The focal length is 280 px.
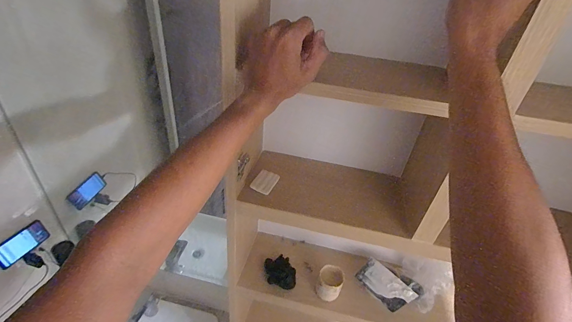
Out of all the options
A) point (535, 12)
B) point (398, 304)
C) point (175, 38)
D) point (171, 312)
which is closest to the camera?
point (535, 12)

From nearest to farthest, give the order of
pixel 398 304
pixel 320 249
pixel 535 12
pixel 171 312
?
1. pixel 535 12
2. pixel 398 304
3. pixel 320 249
4. pixel 171 312

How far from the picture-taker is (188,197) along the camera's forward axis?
0.990 ft

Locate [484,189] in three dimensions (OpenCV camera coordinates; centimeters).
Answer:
(17.5, 2.5, 25.2)

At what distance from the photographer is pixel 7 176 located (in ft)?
3.00

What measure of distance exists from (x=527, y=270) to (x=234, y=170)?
438 mm

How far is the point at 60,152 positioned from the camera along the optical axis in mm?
1137

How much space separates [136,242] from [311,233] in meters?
0.68

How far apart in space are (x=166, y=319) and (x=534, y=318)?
127.8cm

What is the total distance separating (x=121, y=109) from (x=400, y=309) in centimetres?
140.3

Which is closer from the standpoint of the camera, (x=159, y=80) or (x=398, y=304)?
(x=398, y=304)

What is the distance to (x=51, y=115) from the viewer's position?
1039 mm

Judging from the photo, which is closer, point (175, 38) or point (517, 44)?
point (517, 44)

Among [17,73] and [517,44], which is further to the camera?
[17,73]

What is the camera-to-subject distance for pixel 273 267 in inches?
30.53

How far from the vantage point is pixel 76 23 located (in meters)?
1.07

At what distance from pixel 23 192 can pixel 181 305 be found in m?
0.71

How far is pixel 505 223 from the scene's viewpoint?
234mm

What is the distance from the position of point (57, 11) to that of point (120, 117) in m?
0.49

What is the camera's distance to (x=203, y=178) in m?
0.32

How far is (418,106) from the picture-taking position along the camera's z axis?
0.43 m

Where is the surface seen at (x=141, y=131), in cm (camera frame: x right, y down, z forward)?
(-76.9, -15.7, 150.3)

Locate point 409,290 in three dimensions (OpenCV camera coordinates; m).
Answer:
(0.314, 0.329, 0.719)
